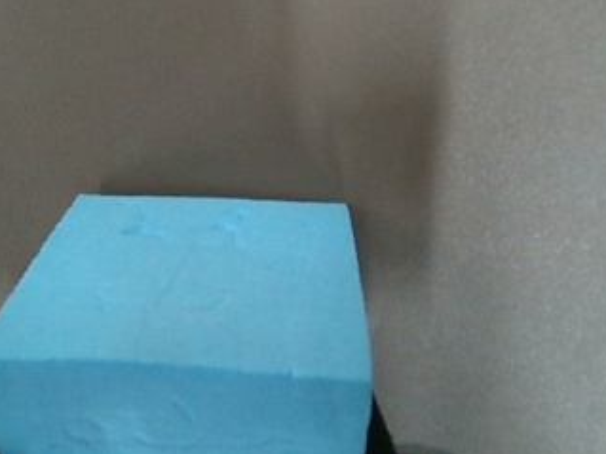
(1) From this vantage point, how far off is the light blue block located at (181, 386)? Use cm. Roughly is fine. Leave out the unit.
Solution: 11
(2) Find the distance between the light blue block located at (181, 386) and the surface at (192, 113). Use cm. Roughly is fine. Leave out the unit.
Solution: 7
(3) What's the camera depth reading for the surface at (192, 113)? Use cm. Roughly is fine. Leave out the unit.
Solution: 16
(4) Where along the depth axis is the surface at (116, 424), counting from the camera? Use cm. Roughly is fine. Leave out the unit.
Solution: 11
